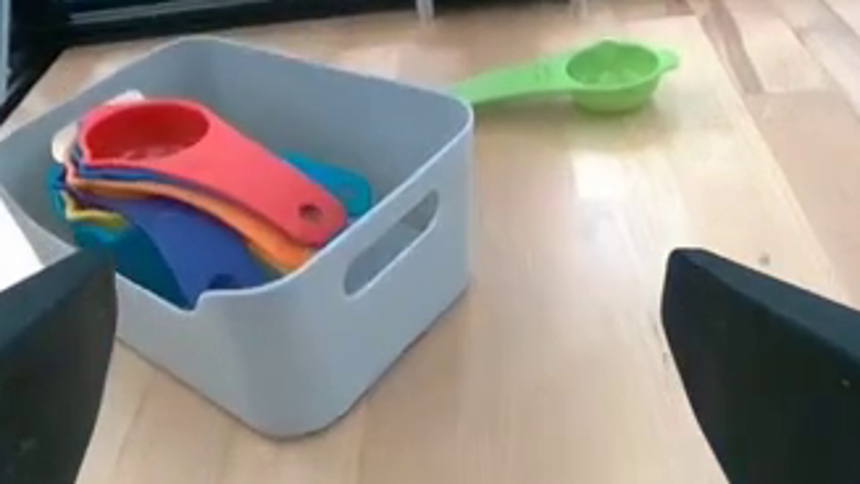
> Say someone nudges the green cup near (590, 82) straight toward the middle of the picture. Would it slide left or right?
left
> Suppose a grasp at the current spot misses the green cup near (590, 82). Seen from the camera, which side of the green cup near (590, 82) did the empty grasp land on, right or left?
left
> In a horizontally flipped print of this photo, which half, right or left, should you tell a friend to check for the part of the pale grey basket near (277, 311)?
right
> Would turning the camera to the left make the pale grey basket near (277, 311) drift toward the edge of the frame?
no
